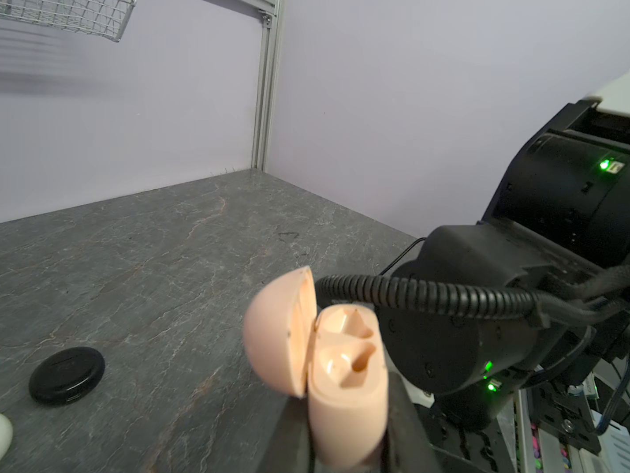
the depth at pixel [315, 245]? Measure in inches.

22.3

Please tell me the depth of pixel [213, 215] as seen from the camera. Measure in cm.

59.8

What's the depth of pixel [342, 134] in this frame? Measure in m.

0.773

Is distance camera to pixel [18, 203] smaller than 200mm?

No

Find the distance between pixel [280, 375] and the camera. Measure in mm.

76

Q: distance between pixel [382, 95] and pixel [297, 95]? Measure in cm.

24.2

